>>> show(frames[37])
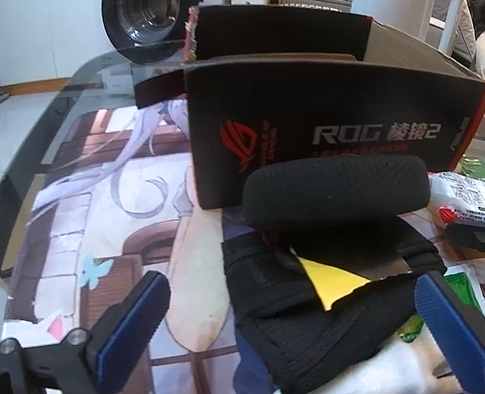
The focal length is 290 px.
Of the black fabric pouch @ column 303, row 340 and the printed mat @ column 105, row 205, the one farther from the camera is the printed mat.
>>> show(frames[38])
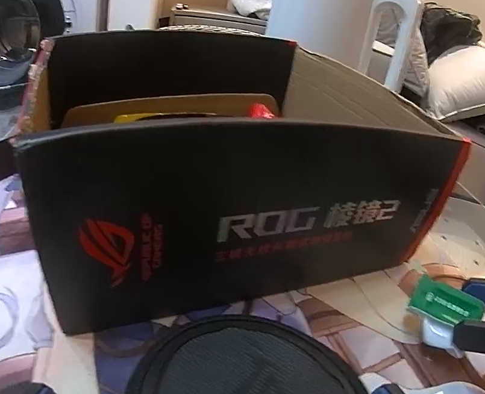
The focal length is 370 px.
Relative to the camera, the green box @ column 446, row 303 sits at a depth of 0.195 m.
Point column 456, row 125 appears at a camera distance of 1.132 m.
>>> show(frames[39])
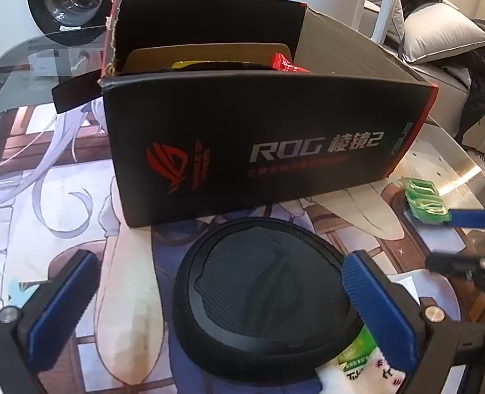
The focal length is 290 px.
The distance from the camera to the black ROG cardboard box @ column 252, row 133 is 0.150 m.
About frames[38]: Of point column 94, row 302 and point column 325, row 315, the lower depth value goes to point column 94, row 302.
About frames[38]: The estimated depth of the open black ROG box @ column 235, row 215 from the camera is 0.155 m.
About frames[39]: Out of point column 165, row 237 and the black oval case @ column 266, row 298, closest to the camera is the black oval case @ column 266, row 298.
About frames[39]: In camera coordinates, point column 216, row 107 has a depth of 0.129 m.
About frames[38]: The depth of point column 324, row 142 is 0.152 m.
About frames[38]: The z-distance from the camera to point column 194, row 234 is 0.151 m.
